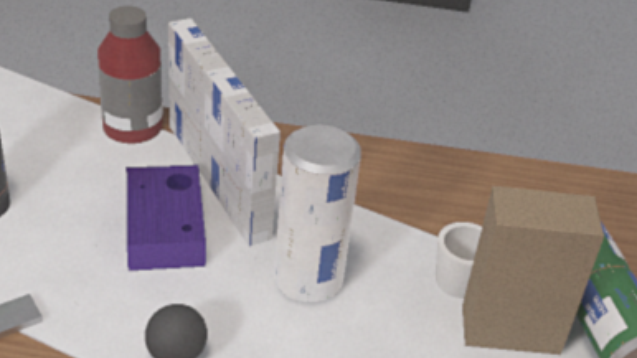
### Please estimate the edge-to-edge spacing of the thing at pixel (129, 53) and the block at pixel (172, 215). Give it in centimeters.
about 6.4 centimetres

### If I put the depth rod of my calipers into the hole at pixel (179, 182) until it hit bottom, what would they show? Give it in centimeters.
about 1.5 centimetres

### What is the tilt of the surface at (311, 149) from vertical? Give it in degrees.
about 90°

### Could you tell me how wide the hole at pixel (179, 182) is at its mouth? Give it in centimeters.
about 2.1 centimetres

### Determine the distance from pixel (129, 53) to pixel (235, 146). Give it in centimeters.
about 13.6 centimetres

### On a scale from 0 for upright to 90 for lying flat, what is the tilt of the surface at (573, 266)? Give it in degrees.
about 0°

